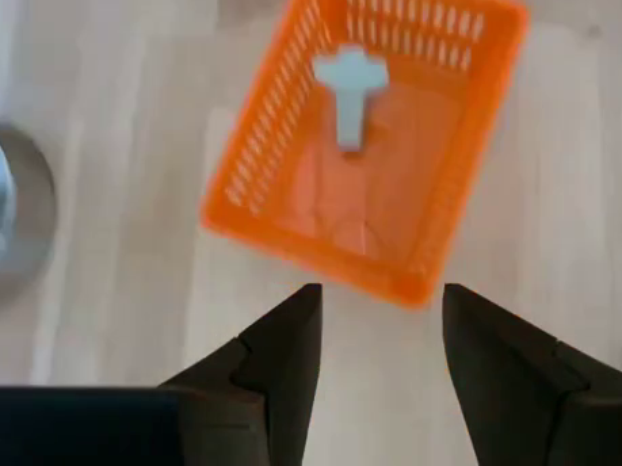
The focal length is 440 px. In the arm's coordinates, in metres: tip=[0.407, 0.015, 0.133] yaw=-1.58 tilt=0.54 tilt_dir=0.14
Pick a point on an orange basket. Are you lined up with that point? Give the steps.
Orange basket: pixel (353, 214)
Where the gripper would land: (381, 306)
Error right in the image ≈ -0.015 m
Error up in the image ≈ 0.053 m
Image right, in the arm's axes = (cos(yaw), sin(yaw)) = (cos(-1.58), sin(-1.58)) = (-0.009, -1.000)
Image up, in the arm's axes = (-sin(yaw), cos(yaw)) = (1.000, -0.009)
Move = error right × image right + error up × image up = -0.015 × (-0.009, -1.000) + 0.053 × (1.000, -0.009) = (0.053, 0.015) m
New position = tip + move = (0.407, 0.015) + (0.053, 0.015) = (0.460, 0.030) m
Length of the move = √(0.053² + 0.015²) = 0.055 m
Lined up (within 0.02 m)? 0.055 ≥ 0.02, so no
